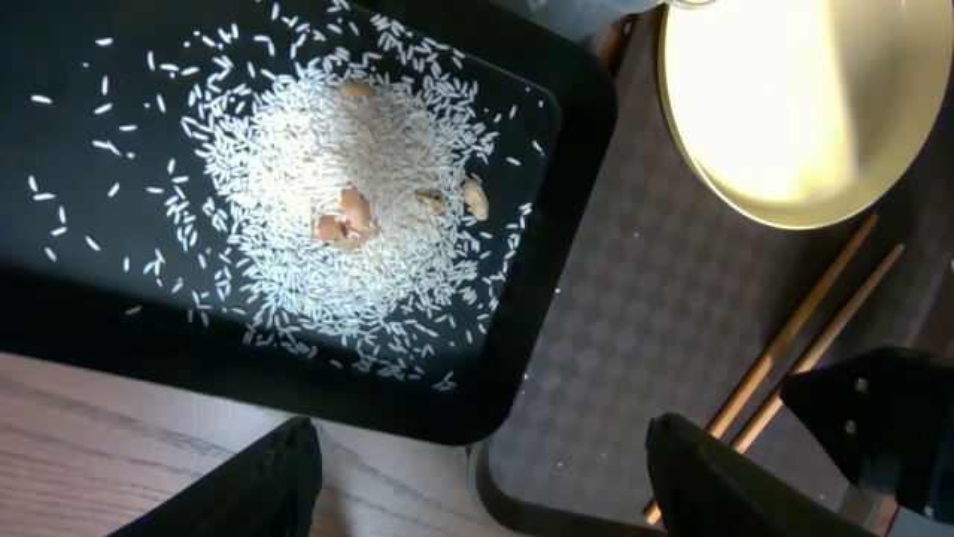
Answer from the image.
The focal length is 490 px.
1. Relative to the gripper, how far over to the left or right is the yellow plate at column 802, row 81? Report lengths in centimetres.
18.6 centimetres right
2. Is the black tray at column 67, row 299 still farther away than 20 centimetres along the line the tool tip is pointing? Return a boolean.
false
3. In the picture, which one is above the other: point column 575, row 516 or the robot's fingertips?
the robot's fingertips
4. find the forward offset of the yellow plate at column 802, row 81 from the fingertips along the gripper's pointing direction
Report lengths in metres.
0.225 metres
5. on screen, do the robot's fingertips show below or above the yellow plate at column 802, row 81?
below
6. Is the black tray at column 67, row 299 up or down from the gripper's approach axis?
down
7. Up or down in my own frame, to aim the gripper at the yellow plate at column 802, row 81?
up
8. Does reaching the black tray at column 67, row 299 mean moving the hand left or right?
left
